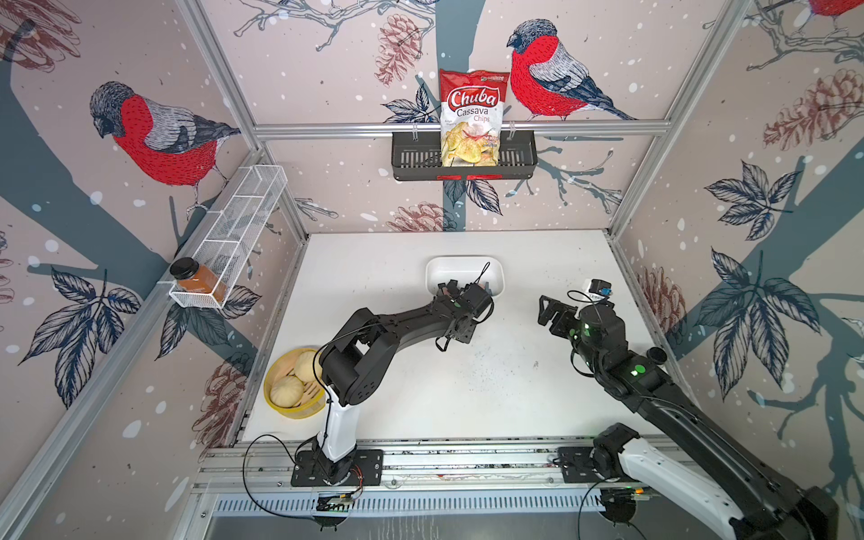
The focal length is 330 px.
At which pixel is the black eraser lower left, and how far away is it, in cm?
(453, 286), 103.5 cm
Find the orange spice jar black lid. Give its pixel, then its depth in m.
(191, 276), 0.604 m
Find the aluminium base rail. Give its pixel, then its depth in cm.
(251, 467), 76.4 cm
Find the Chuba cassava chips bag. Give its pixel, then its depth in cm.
(471, 102), 86.5 cm
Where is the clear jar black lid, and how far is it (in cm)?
(657, 354), 81.2 cm
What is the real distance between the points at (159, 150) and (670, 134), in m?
1.28
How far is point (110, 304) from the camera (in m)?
0.56
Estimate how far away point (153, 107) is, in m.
0.65
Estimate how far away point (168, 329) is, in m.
0.68
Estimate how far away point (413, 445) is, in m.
0.79
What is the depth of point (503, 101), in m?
0.88
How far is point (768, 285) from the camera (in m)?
0.69
